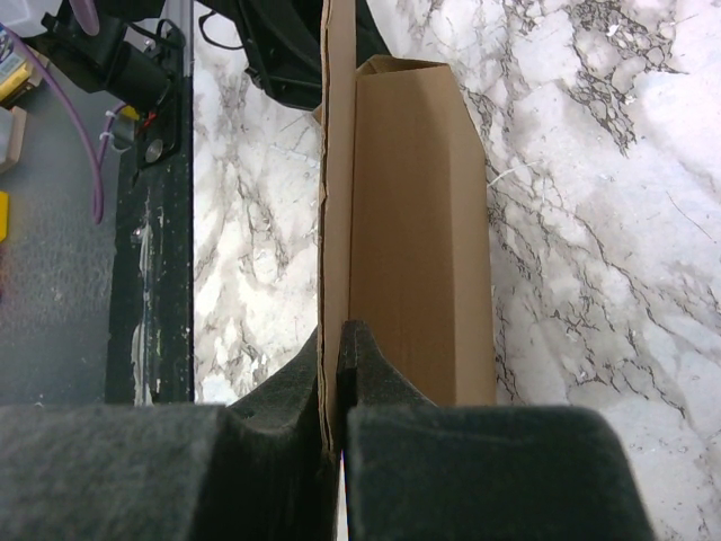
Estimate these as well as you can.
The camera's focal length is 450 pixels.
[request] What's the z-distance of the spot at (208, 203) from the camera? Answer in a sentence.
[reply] The spot at (208, 203) appears at a camera distance of 456 millimeters.
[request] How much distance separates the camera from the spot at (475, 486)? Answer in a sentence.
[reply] The distance from the camera to the spot at (475, 486) is 31 millimeters.
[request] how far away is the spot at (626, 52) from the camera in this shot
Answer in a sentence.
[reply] Along the camera's viewing axis, the spot at (626, 52) is 282 millimeters out.
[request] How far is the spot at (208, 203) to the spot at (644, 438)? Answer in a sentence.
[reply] The direct distance between the spot at (208, 203) and the spot at (644, 438) works out to 412 millimeters.
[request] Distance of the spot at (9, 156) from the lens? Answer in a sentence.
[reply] The camera depth at the spot at (9, 156) is 731 millimeters.
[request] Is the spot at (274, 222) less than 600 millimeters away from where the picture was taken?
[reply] Yes.
